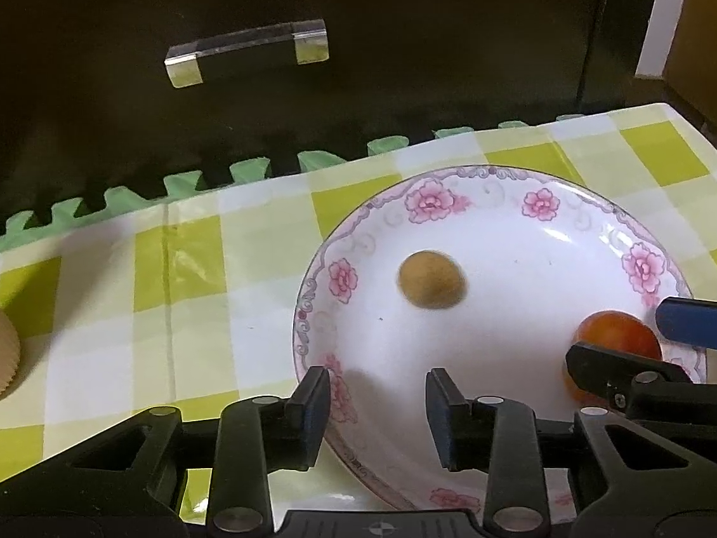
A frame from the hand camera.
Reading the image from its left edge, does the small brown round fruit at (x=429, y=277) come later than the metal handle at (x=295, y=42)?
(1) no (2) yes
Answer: 2
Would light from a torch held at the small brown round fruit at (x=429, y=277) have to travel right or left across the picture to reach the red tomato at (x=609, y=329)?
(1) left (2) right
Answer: 2
